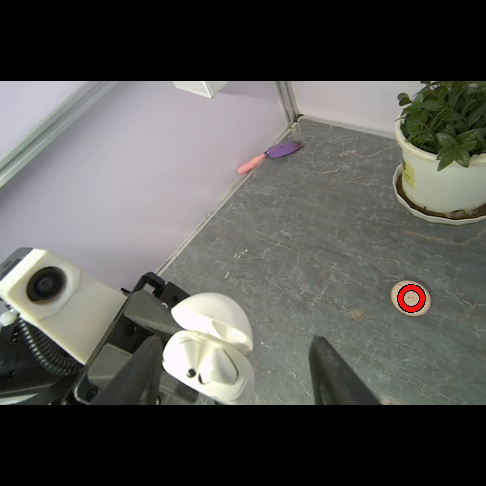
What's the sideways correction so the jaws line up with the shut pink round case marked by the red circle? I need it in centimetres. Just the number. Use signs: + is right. 26.9
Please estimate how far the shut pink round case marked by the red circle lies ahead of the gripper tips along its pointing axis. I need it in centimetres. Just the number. 20.4
